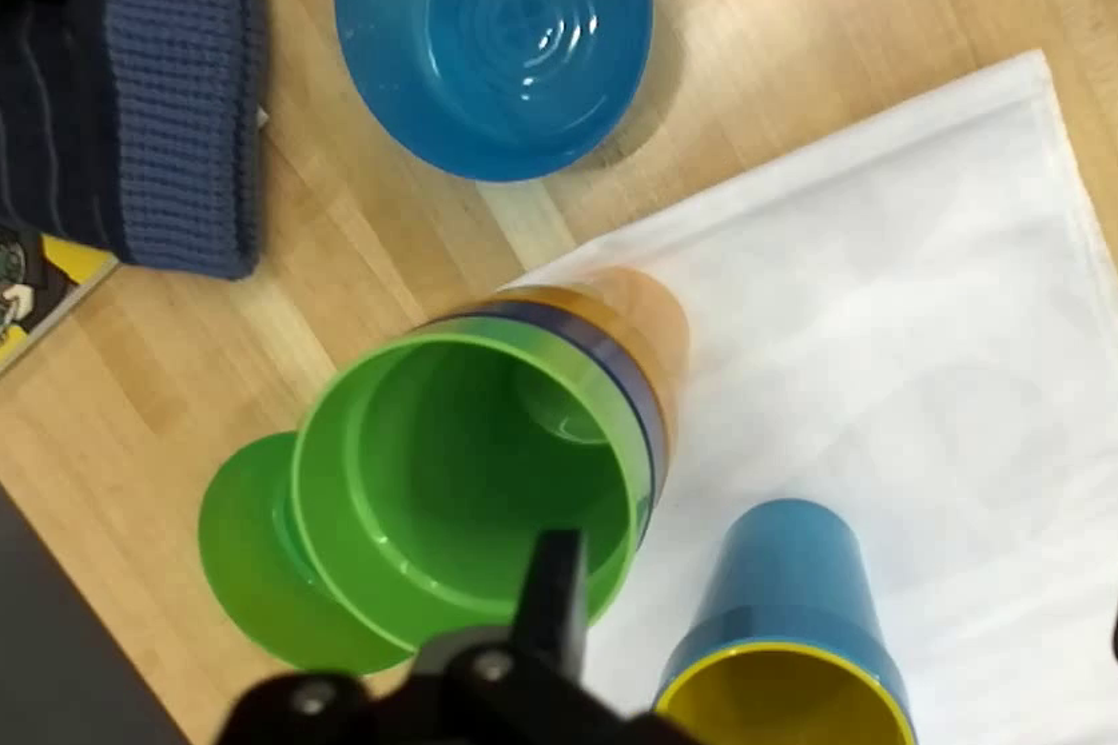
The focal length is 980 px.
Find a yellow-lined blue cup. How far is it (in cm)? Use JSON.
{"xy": [818, 730], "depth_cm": 36.5}
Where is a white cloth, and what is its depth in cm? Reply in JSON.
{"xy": [919, 390], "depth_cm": 42.5}
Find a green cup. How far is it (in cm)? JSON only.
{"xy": [468, 447], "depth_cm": 33.0}
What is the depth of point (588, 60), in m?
0.400
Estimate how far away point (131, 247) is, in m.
0.428
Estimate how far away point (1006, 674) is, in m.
0.462
